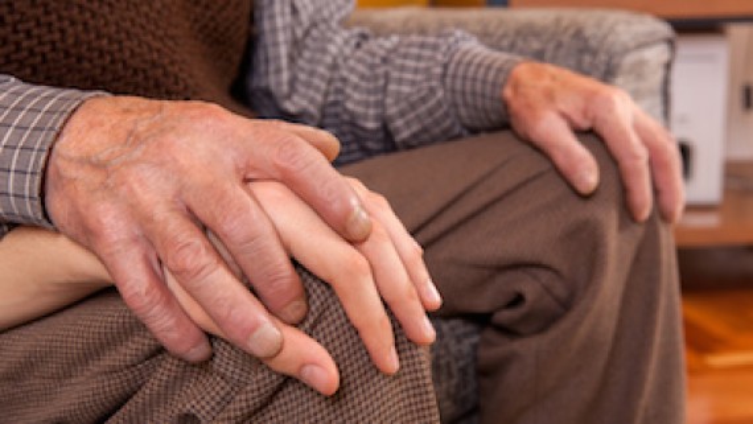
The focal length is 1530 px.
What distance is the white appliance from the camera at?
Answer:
2.70 metres
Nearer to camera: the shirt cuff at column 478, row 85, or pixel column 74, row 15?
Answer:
Pixel column 74, row 15
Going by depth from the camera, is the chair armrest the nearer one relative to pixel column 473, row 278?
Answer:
No
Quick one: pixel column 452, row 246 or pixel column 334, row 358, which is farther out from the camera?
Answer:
Pixel column 452, row 246
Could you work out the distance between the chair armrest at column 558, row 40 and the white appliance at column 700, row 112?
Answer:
1.04 metres
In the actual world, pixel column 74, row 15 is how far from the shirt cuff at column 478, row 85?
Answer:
0.45 metres
